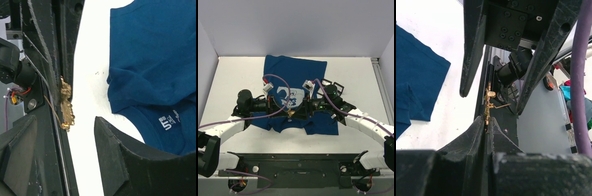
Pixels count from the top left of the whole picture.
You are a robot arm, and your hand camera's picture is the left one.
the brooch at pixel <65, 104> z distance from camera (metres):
0.143
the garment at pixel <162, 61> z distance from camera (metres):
0.339
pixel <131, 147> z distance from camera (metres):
0.084
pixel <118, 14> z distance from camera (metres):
0.428
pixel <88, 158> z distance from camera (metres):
0.341
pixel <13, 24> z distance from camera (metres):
0.173
